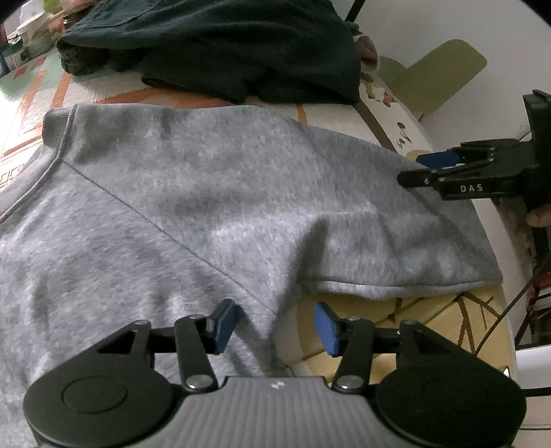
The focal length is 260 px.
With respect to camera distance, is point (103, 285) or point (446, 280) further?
point (446, 280)

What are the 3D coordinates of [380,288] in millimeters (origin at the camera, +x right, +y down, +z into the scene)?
(79, 37, 180)

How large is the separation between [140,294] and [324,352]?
0.436ft

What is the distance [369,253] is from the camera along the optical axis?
190mm

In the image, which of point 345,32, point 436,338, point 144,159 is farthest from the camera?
point 345,32

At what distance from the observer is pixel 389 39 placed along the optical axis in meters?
1.079

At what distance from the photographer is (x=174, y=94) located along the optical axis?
0.792ft

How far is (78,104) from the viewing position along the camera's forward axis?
162 millimetres

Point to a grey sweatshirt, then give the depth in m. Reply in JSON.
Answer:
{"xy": [206, 192], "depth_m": 0.190}

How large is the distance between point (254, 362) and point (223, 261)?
0.220 feet

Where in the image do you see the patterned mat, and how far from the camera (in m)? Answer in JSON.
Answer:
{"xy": [392, 321], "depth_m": 0.190}

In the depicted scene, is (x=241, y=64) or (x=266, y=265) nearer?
(x=266, y=265)

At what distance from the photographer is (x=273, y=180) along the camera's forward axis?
0.682 feet

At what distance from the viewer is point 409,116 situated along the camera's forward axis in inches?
13.14

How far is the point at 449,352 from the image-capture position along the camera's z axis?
2.53 inches

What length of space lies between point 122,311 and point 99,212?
3.03 inches

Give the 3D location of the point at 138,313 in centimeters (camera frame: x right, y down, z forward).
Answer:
(-8.9, 4.8, 14.7)

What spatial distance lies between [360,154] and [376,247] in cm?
10.7

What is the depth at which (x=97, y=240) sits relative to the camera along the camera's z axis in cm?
15.4
